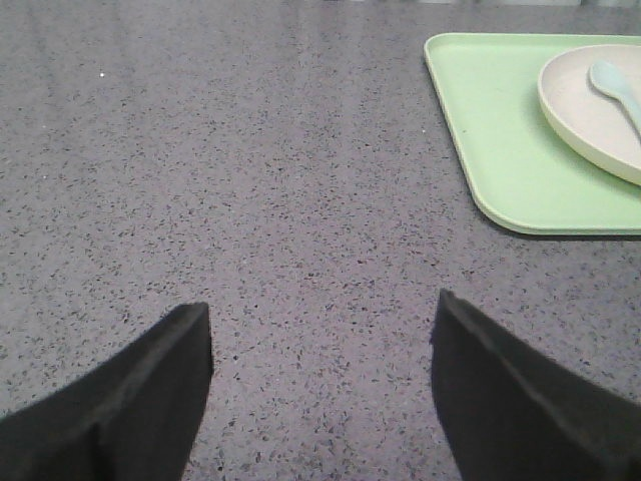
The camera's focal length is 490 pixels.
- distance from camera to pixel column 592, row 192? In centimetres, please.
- 34.8cm
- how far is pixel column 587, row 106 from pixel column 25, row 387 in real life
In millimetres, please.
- 449mm
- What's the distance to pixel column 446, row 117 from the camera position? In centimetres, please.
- 39.9cm
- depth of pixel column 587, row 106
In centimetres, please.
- 42.3cm
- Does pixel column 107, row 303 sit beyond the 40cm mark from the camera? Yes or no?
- no
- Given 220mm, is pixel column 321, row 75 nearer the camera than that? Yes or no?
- no
